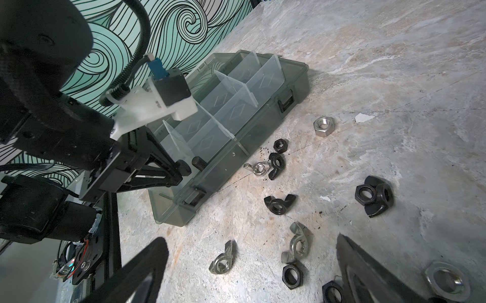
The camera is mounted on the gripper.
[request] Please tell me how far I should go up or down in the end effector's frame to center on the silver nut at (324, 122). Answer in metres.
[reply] 0.011 m up
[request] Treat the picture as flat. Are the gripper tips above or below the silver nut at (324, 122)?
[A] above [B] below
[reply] B
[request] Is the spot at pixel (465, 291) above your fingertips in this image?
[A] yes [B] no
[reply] B
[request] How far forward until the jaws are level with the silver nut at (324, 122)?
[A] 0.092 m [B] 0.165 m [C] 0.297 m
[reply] B
